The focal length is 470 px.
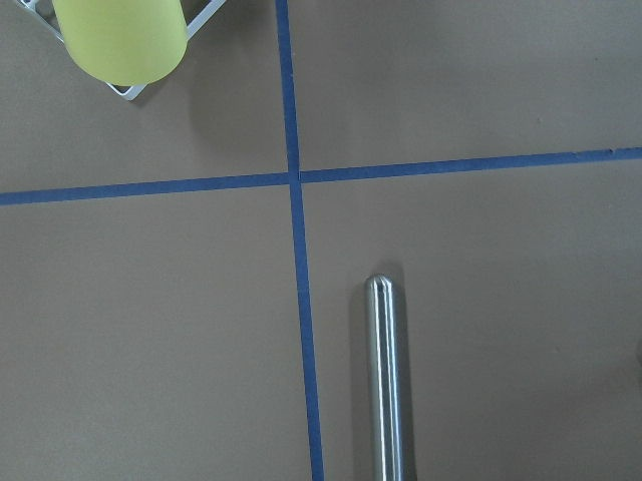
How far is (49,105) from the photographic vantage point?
0.38 m

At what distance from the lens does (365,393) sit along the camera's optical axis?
0.38 m

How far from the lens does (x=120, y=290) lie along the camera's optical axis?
0.38 meters

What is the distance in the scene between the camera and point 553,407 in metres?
0.39

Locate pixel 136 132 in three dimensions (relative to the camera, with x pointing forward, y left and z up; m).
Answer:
(0.377, 0.149, 0.089)

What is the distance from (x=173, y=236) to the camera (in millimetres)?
379

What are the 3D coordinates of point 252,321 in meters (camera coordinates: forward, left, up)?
(0.381, 0.056, -0.064)

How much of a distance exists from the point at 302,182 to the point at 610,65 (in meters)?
0.28

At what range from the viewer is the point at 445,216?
0.39 meters

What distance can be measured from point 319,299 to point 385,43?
0.22 meters

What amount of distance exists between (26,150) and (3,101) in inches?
1.73

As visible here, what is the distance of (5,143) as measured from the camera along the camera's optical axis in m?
0.38

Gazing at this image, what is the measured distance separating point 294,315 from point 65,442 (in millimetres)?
212

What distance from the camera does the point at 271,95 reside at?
14.96 inches

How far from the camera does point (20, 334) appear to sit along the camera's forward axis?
37.6 centimetres

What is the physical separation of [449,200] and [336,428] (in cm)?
20.9

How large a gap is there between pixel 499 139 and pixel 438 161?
53 mm

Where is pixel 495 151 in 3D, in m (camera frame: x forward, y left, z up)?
(0.385, -0.143, 0.076)
